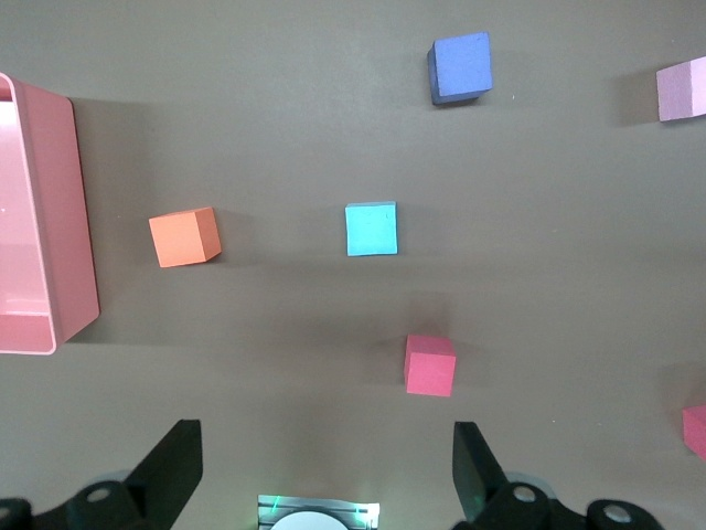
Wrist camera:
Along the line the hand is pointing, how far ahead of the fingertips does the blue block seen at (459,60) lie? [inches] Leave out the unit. 12.7
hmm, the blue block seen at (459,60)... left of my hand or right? right
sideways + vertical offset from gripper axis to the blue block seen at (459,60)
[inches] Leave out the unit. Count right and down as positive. 4.8, -10.4
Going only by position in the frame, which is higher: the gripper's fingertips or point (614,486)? the gripper's fingertips
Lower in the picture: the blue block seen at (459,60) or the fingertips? the fingertips
